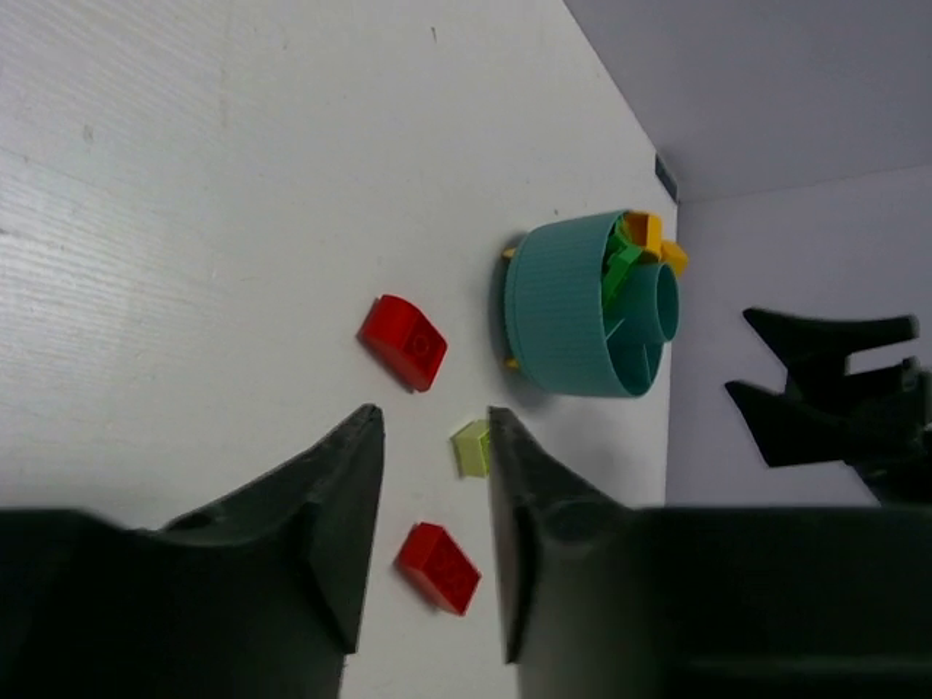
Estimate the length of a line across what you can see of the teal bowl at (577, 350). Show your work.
Real size ≈ 13.5 cm
Opposite edges: (591, 216), (591, 395)
Size in pixels = 395 − 216 = 179 px
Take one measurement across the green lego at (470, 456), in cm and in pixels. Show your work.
Real size ≈ 3.7 cm
Opposite edges: (469, 424), (472, 477)
Size in pixels = √((472 − 469)² + (477 − 424)²) = 53 px
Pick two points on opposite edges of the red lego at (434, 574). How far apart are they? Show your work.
Real size ≈ 3.6 cm
Opposite edges: (419, 590), (459, 549)
Size in pixels = √((459 − 419)² + (590 − 549)²) = 57 px
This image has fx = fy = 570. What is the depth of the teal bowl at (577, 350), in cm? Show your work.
Depth = focal length × real size ÷ size in pixels = 570 × 13.5 ÷ 179 = 43.0 cm
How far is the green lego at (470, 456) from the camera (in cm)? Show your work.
Depth = focal length × real size ÷ size in pixels = 570 × 3.7 ÷ 53 = 39.8 cm
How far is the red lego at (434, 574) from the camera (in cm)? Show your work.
Depth = focal length × real size ÷ size in pixels = 570 × 3.6 ÷ 57 = 36.0 cm
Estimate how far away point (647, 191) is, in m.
0.772
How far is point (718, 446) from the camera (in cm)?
82.9
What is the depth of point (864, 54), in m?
0.600
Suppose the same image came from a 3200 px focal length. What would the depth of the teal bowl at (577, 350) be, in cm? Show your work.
Depth = focal length × real size ÷ size in pixels = 3200 × 13.5 ÷ 179 = 241.3 cm
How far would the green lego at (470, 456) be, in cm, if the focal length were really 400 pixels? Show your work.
Depth = focal length × real size ÷ size in pixels = 400 × 3.7 ÷ 53 = 27.9 cm
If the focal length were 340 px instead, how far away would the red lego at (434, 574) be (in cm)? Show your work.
Depth = focal length × real size ÷ size in pixels = 340 × 3.6 ÷ 57 = 21.5 cm
